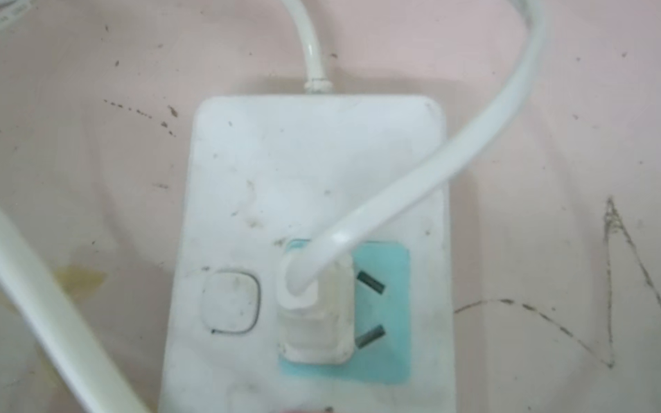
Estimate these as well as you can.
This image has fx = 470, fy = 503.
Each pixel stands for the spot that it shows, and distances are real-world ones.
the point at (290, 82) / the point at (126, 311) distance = 96 mm
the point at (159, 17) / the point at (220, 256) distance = 108 mm
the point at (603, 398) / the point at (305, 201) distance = 105 mm
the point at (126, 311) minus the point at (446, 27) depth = -26 mm
